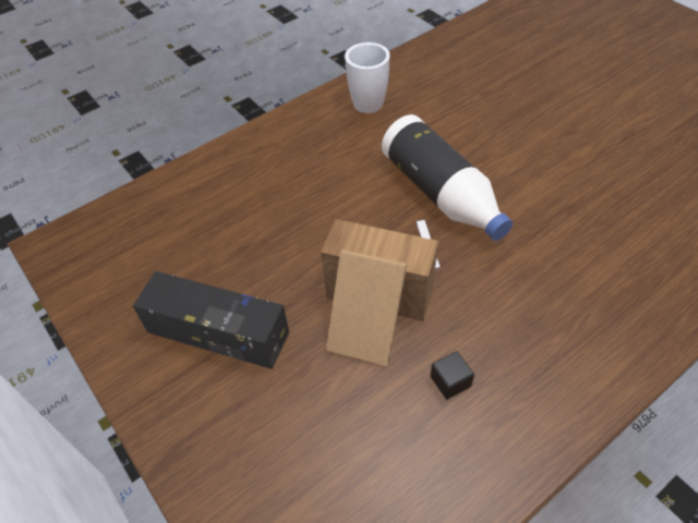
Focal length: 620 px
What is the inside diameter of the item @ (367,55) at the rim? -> approximately 52mm
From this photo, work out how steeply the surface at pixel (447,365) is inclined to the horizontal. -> approximately 0 deg
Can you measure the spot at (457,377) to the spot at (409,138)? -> approximately 315mm
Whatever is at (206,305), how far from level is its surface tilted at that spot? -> approximately 0 deg
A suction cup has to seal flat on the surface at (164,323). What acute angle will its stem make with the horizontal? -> approximately 0 deg
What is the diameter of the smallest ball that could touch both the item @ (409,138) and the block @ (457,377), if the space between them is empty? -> approximately 155mm
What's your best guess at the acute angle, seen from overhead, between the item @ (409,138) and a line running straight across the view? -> approximately 57 deg
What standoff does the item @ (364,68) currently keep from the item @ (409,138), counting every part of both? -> approximately 87mm
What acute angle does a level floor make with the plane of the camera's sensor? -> approximately 38 deg
